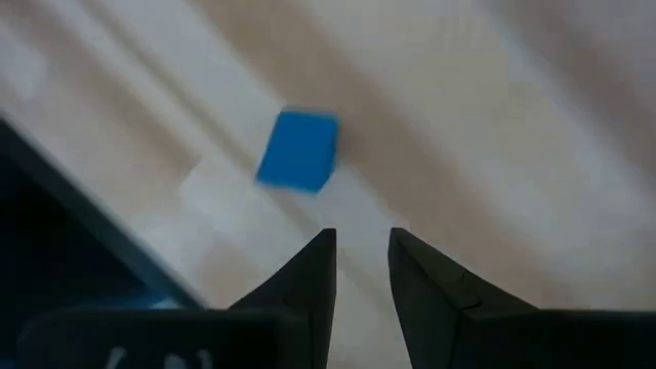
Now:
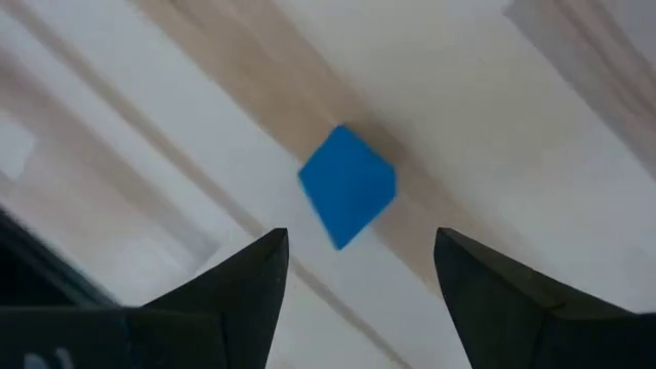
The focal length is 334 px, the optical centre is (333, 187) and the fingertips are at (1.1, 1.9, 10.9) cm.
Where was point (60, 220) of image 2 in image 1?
[63, 136]
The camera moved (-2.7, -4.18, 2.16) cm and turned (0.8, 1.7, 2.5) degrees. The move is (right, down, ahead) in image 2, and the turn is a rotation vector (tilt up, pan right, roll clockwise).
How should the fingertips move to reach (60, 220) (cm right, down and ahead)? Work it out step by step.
In image 1: (63, 136)
Lens distortion: small
Without the rotation = (63, 136) rotated by (-0.8, -1.7, -2.5) degrees = (45, 152)
Shift in y = 152 - 220 = -68 px
Pixels from centre = 152 - 187 = -35 px
Depth = (focal length * move down - pixels from centre * move ahead) / shift = (334 * (-4.18) - (-35) * 2.16) / (-68) = (-1396.12 - (-75.6)) / (-68) = -1320.52 / (-68) = 19.4 cm
Right of the camera: about -16.0 cm
Down from the camera: about 2.0 cm
From the fingertips = (right, down, depth) - fingertips = (-16.0, 2.0, 19.4) - (1.1, 1.9, 10.9) = (-17.1, 0.1, 8.5) cm
Between the fingers? no
